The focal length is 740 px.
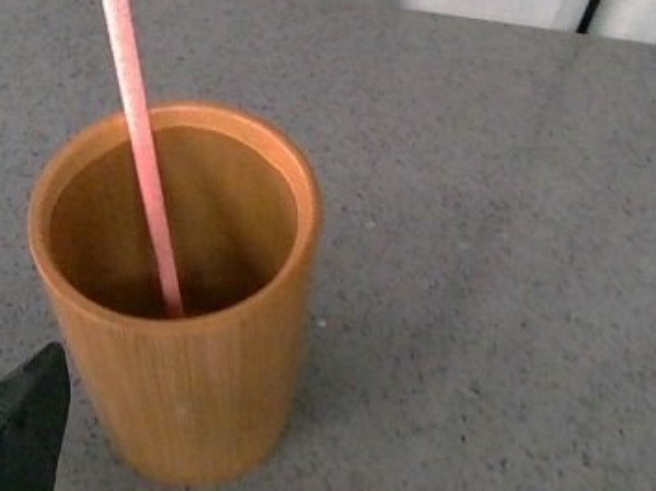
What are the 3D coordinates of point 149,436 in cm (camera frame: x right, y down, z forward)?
(-5.8, 6.1, 24.1)

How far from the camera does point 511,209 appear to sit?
0.387 m

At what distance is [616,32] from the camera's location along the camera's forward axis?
0.487 meters

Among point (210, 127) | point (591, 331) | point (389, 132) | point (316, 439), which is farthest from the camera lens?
point (389, 132)

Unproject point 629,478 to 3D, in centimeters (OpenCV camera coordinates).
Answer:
(12.1, 9.3, 30.8)

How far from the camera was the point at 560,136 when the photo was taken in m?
0.423

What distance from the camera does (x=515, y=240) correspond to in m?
0.374

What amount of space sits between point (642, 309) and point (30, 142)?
318mm

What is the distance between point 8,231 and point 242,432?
172 millimetres

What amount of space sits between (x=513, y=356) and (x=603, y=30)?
0.883 feet

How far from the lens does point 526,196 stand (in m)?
0.393

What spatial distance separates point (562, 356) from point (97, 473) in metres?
0.203

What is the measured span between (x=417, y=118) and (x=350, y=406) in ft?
0.591

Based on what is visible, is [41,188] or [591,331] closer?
[41,188]

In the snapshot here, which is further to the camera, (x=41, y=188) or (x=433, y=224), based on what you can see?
(x=433, y=224)

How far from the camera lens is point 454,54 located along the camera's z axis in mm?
456

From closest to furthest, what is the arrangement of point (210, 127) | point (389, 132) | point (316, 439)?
1. point (210, 127)
2. point (316, 439)
3. point (389, 132)

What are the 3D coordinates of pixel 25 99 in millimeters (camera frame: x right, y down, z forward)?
(-168, -81, 399)

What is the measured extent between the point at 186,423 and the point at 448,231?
0.189 meters

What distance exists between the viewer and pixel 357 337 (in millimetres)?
332

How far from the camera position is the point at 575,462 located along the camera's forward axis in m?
0.309

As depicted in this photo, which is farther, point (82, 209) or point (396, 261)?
point (396, 261)

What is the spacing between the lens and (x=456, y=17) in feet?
1.566
